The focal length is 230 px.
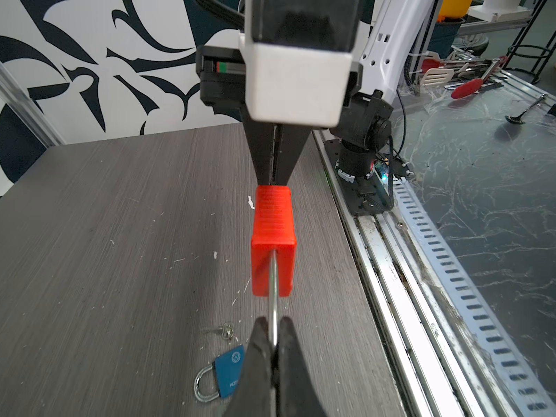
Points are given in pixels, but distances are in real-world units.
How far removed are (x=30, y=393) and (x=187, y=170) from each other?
0.38m

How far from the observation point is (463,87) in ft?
1.92

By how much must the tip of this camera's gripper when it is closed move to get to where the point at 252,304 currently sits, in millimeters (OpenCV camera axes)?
(-31, 74, 223)

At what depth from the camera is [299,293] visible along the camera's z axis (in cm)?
32.4

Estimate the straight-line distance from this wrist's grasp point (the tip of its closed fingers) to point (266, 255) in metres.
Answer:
0.03

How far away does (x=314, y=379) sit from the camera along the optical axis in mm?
265

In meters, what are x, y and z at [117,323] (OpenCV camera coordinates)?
(-0.217, 0.145, 0.314)

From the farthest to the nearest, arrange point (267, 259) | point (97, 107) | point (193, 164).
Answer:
1. point (97, 107)
2. point (193, 164)
3. point (267, 259)

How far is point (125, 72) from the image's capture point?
0.56 m

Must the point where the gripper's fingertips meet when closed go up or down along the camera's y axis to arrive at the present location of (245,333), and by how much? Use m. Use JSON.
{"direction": "down", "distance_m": 0.099}

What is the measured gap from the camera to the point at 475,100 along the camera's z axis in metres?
0.59

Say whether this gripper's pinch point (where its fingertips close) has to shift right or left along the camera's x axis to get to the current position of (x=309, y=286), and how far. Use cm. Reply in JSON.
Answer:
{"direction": "right", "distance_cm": 4.7}

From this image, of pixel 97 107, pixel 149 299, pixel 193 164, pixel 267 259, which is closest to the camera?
pixel 267 259

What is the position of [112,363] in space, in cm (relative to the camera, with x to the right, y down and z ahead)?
(-20.3, 17.7, 28.6)

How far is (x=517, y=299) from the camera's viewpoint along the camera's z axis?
29.7 centimetres

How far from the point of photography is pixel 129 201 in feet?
1.52

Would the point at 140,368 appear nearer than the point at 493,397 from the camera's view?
No

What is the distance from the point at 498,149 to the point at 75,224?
2.732ft

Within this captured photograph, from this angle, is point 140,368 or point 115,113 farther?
point 115,113

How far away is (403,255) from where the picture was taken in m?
0.35

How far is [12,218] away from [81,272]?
0.823 feet

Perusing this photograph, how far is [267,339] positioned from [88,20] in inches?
28.41

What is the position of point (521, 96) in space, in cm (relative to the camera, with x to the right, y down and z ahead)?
(60.1, -25.9, 58.1)

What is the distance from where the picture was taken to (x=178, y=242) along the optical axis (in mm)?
391

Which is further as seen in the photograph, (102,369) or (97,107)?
(97,107)

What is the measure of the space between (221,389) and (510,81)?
3.068 ft

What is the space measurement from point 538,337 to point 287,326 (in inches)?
13.87
